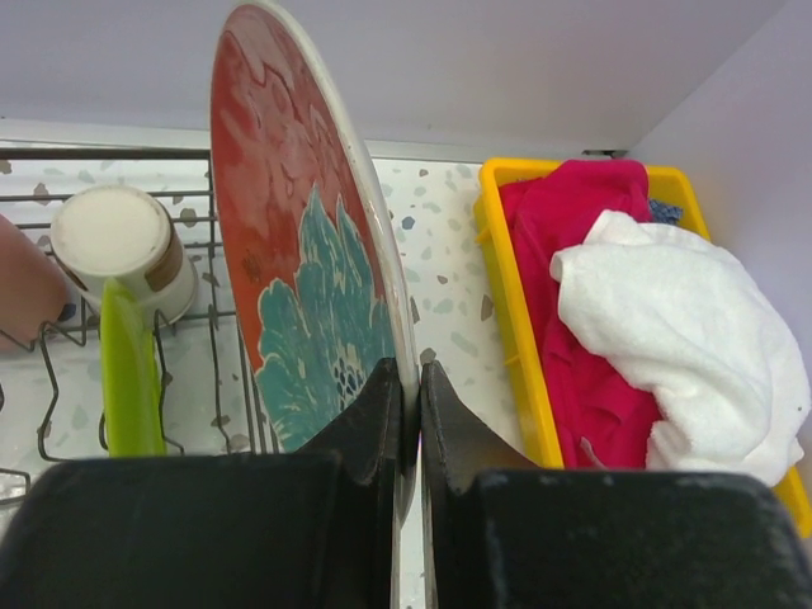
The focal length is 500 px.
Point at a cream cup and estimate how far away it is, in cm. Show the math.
Location: (111, 231)
Opposite edges: (88, 189), (153, 318)
Size in pixels = √((153 - 88)² + (318 - 189)²) = 144 px
Actual size ≈ 8.8 cm
Distance from the camera = focal length × actual size / size in pixels = 500 × 8.8 / 144 = 30.6 cm
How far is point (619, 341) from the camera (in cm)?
36.8
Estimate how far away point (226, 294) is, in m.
0.414
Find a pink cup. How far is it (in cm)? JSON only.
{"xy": [32, 282], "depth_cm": 30.1}
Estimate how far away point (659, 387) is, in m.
0.386
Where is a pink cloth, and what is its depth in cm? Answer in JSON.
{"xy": [551, 212], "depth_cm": 47.9}
